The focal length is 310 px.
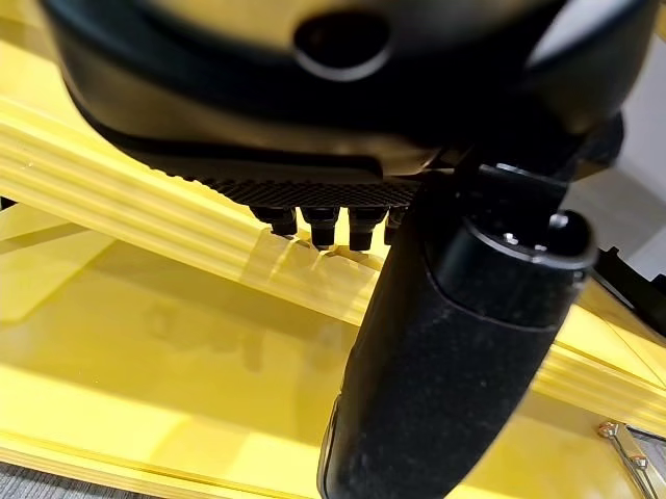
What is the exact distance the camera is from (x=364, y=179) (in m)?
0.068

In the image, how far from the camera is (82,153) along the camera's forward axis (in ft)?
0.446

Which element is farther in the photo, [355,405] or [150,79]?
[355,405]

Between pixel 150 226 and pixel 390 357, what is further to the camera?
pixel 150 226

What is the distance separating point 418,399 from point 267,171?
63mm

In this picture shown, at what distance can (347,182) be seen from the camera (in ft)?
0.231

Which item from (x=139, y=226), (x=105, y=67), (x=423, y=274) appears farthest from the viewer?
(x=139, y=226)

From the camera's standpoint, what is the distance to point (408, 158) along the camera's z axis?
6.2 centimetres

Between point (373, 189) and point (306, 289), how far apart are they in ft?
0.367

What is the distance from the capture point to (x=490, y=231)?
0.060 m

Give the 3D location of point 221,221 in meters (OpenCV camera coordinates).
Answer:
(-0.064, -0.022, 0.159)

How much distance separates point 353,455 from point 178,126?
0.285 ft

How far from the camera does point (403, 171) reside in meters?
0.066

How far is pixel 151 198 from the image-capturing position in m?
0.146

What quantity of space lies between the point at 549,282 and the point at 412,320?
0.027 metres

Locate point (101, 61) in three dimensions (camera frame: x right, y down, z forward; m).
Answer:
(-0.036, -0.030, 0.045)

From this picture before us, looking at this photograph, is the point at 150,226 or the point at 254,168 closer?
the point at 254,168

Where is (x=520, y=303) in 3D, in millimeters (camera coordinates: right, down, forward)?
(34, 7, 63)

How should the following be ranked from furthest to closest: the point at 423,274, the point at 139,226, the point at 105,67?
the point at 139,226
the point at 423,274
the point at 105,67

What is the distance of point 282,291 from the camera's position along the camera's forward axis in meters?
0.178

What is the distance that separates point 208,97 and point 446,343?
2.55 inches

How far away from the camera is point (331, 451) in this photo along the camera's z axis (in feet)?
0.318

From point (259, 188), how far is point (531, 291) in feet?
0.209
